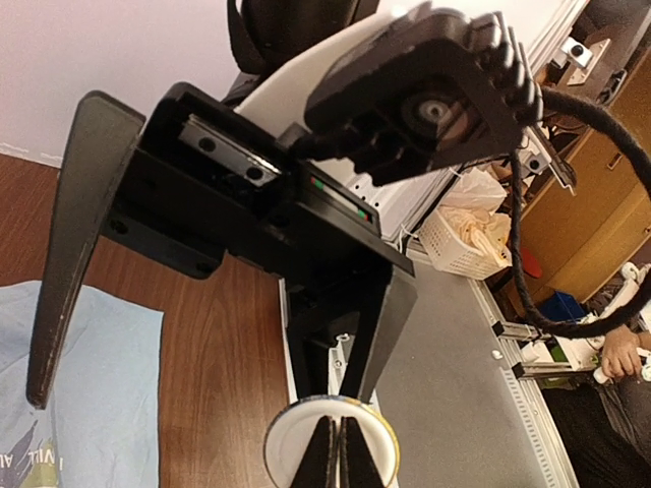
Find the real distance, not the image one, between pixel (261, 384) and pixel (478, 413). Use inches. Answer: 14.5 in.
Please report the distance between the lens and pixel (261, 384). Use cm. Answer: 38.2 cm.
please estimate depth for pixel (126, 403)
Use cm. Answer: 28.1 cm.
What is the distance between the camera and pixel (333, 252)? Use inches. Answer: 5.2 in.
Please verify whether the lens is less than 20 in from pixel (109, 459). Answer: Yes.
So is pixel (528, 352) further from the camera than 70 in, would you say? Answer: No.
